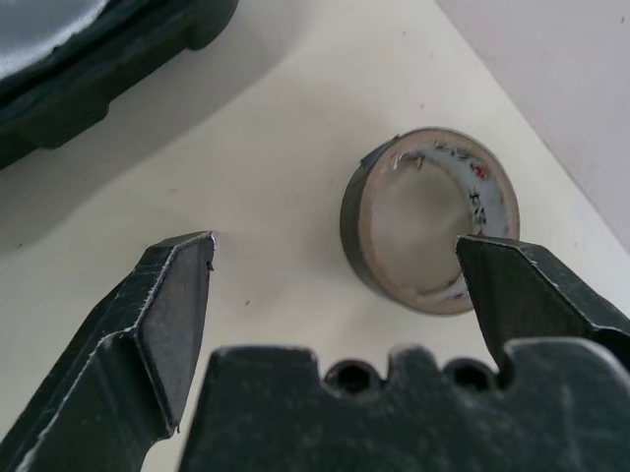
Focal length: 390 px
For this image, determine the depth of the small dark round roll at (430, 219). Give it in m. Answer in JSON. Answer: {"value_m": 0.12}
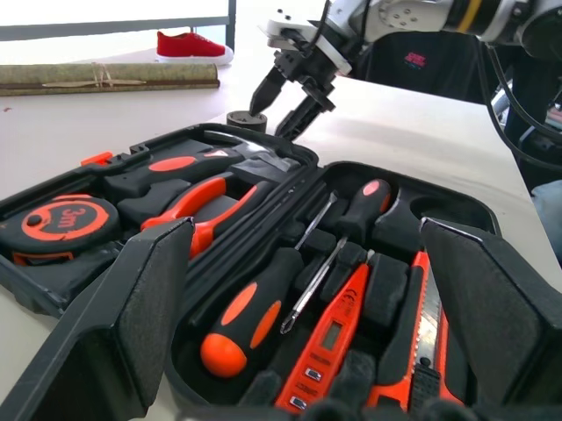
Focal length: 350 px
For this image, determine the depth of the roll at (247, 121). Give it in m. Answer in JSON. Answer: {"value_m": 0.42}
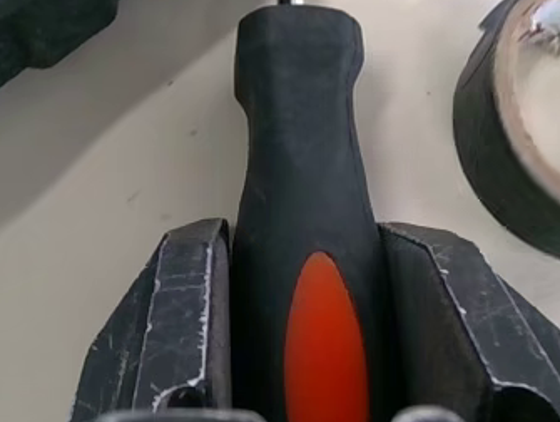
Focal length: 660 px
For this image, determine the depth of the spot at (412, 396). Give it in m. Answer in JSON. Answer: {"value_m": 0.08}
